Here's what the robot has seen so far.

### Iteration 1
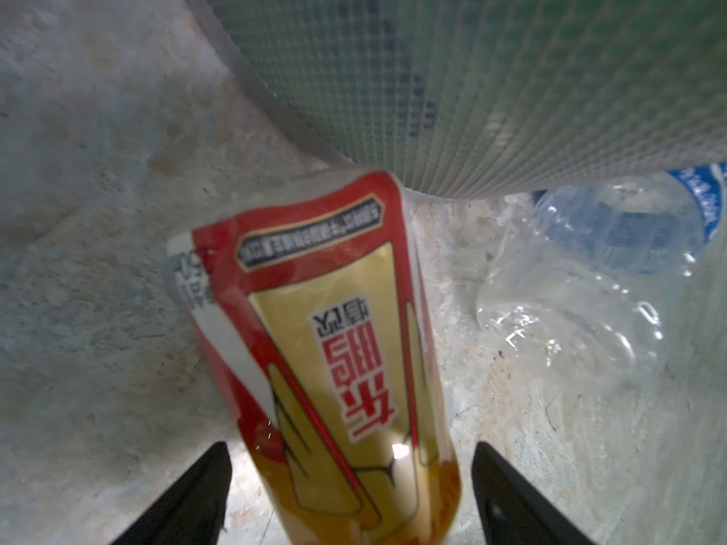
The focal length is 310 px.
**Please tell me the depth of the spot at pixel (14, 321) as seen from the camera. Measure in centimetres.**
8.3cm

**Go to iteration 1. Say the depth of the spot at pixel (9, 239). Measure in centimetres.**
8.2cm

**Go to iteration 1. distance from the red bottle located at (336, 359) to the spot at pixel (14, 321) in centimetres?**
9.6cm


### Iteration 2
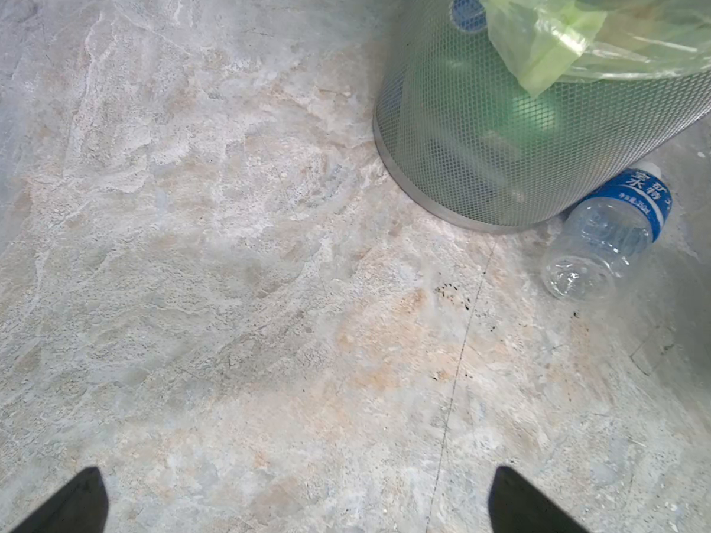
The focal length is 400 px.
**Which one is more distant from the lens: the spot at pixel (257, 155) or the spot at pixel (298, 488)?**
The spot at pixel (257, 155)

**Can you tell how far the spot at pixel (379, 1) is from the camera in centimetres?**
49.4cm


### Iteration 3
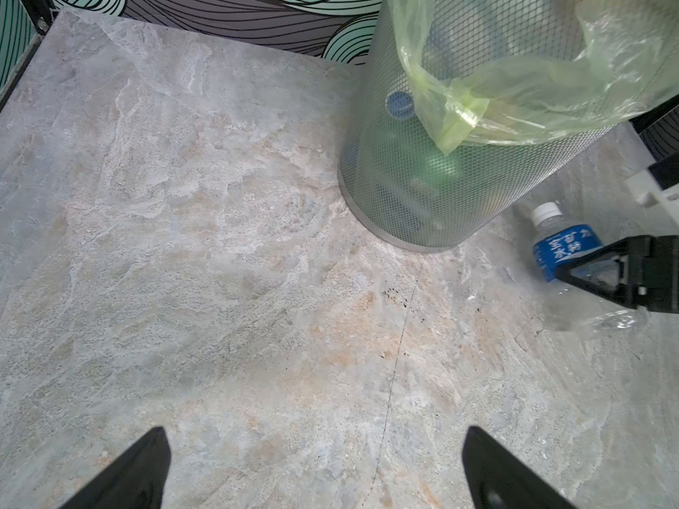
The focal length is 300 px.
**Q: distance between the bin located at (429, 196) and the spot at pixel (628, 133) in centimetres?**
68.7cm

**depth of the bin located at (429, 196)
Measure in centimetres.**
31.9cm

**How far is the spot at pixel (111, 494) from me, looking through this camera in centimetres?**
6.1cm

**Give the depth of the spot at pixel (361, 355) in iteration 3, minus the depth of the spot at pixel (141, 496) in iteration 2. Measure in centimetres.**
7.8cm

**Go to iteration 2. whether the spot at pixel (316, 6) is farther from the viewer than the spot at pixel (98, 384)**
Yes

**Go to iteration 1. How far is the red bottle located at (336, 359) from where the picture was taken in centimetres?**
6.4cm

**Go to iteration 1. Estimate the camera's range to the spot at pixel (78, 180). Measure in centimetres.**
8.9cm

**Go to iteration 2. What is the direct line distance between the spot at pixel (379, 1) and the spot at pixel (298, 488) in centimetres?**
50.4cm

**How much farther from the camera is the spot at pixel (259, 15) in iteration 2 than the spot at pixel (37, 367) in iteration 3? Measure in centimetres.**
20.1cm

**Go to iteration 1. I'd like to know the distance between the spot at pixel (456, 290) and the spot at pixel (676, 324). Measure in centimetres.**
22.5cm

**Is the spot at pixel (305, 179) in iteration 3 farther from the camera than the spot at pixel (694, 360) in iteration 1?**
Yes

